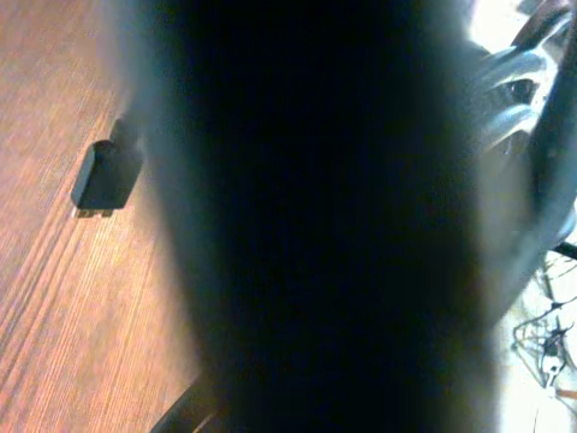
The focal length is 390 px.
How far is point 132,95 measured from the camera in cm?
46.2

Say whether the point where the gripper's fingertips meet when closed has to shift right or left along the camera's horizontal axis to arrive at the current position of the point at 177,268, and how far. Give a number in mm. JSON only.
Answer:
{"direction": "left", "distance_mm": 112}

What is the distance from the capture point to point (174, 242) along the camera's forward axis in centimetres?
39.7

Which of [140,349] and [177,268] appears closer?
[140,349]

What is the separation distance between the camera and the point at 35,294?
1.151 ft

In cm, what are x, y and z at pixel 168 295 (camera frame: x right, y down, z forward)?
(-11.2, 7.4, 37.4)

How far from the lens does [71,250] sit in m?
0.373

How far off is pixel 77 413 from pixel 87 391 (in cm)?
1.6

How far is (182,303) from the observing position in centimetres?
37.4

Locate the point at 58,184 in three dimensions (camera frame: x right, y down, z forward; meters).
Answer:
(-0.228, -0.032, 0.397)

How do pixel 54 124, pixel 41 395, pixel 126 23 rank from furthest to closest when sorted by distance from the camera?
pixel 126 23 > pixel 54 124 > pixel 41 395

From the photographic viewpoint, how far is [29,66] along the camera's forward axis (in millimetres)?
448

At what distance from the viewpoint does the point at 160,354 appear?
35.1cm

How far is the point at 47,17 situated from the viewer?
482mm

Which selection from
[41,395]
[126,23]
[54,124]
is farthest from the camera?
[126,23]

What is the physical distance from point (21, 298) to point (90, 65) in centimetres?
27.5

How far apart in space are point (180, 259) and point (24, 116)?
22.8 cm

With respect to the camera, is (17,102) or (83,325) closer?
(83,325)

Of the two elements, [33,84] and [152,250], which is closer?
[152,250]

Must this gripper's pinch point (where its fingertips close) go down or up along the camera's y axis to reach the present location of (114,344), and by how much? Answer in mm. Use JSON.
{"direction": "down", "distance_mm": 78}

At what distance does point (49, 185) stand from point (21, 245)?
65mm

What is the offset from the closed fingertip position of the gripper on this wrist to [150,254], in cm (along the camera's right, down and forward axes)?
(-13.8, 0.3, 29.2)

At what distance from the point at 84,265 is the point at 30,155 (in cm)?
13.2

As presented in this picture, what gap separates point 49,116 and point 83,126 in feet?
0.116

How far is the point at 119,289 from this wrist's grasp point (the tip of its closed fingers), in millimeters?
317

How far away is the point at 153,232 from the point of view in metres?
0.397

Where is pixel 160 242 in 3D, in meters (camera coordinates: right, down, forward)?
(-0.126, 0.026, 0.394)
